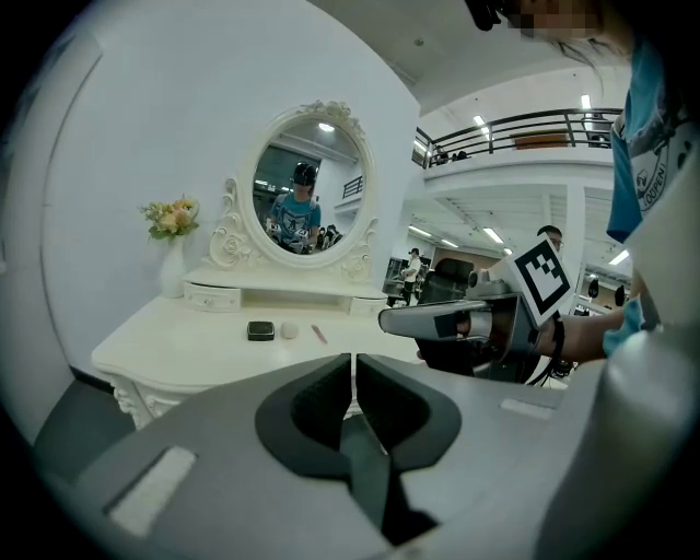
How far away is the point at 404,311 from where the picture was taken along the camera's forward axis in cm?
14.9

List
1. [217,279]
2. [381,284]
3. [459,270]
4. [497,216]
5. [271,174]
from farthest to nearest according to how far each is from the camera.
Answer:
[497,216] > [459,270] > [381,284] > [271,174] > [217,279]

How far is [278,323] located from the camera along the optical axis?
456mm

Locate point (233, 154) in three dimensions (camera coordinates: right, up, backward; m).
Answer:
(-0.419, 0.431, -0.425)

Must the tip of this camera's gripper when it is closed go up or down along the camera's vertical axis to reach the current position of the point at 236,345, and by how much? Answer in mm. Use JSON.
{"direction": "down", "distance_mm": 100}

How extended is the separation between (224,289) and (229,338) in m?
0.155

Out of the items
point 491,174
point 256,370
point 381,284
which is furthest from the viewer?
point 491,174

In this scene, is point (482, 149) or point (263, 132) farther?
point (482, 149)

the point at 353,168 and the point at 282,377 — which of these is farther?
the point at 353,168

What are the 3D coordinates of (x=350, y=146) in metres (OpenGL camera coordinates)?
(-0.009, 0.575, -0.611)

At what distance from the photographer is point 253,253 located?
0.538 metres

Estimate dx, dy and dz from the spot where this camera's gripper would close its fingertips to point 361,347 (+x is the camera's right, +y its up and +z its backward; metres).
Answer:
(0.017, -0.142, -0.327)

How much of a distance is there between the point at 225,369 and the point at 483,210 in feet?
14.519

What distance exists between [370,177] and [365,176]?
23 mm

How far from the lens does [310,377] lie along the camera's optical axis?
7.3 centimetres

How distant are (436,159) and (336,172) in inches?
134.09

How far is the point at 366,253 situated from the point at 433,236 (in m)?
4.393

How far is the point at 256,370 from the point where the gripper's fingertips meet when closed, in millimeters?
278

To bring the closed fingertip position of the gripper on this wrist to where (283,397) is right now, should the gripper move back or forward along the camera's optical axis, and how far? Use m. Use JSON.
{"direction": "back", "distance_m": 0.053}

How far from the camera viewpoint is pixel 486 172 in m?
1.756

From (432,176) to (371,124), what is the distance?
267.5 centimetres

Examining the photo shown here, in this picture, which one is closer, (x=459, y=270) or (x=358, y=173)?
(x=358, y=173)

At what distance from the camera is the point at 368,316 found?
2.132 feet

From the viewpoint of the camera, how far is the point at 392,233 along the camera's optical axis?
828mm

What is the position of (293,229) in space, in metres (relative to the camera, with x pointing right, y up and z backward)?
(-0.231, 0.188, -0.614)

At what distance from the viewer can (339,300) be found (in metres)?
0.693

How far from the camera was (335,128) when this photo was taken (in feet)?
1.826
